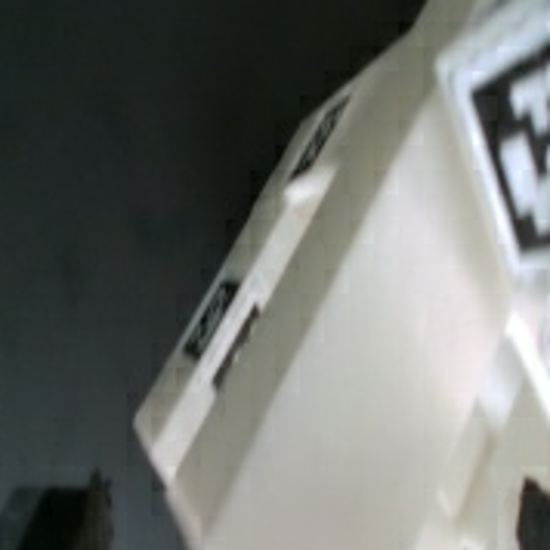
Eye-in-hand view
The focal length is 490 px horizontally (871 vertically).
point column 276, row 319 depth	10.6 cm
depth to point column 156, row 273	19.5 cm
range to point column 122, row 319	19.6 cm
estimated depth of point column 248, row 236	18.4 cm
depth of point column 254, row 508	9.0 cm
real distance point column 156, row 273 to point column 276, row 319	10.1 cm
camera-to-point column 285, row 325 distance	10.1 cm
